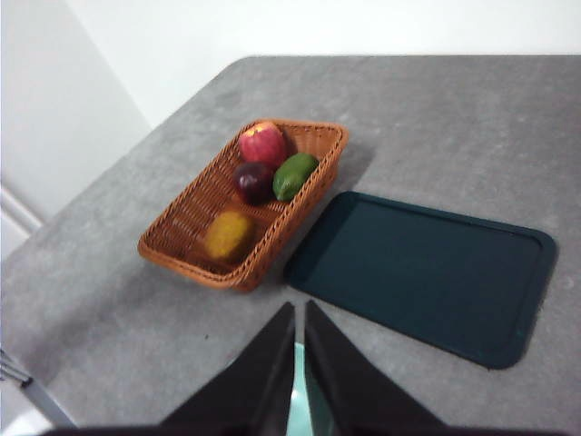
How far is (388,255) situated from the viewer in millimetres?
473

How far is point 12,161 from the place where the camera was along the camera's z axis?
124.9cm

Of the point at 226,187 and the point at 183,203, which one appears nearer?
the point at 183,203

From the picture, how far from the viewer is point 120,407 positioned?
45.1cm

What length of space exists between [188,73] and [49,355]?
0.870 metres

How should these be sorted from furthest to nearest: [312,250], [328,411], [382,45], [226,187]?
[382,45], [226,187], [312,250], [328,411]

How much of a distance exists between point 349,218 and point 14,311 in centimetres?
52.3

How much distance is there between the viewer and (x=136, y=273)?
1.942 feet

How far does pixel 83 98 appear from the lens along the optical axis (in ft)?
4.366

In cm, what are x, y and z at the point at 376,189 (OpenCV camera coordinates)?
(10.7, -3.8, 55.7)

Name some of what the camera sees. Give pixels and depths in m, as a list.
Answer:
- tray (427, 272): 0.442 m

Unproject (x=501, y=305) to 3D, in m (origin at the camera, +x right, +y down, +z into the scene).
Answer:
(0.194, 0.085, 0.393)

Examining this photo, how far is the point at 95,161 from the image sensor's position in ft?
4.695

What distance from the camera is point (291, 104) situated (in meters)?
0.782

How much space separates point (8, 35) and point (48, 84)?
0.162 meters

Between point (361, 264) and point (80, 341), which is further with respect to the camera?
point (80, 341)

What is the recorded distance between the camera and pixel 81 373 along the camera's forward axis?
49.9cm

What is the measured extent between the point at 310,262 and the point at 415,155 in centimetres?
22.1
